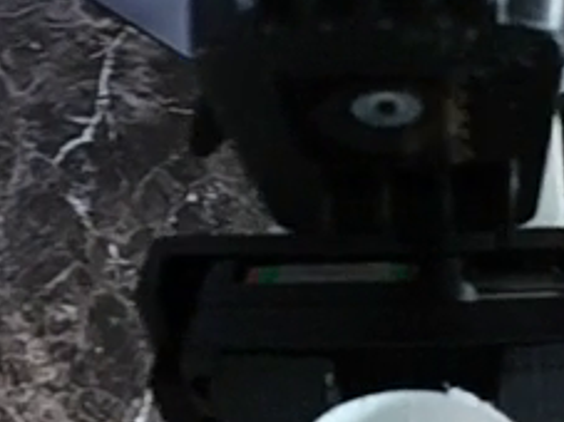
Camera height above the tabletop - 36 cm
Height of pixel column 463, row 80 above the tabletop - 33 cm
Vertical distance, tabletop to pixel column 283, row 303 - 27 cm
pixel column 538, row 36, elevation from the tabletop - 34 cm
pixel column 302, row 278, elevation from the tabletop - 27 cm
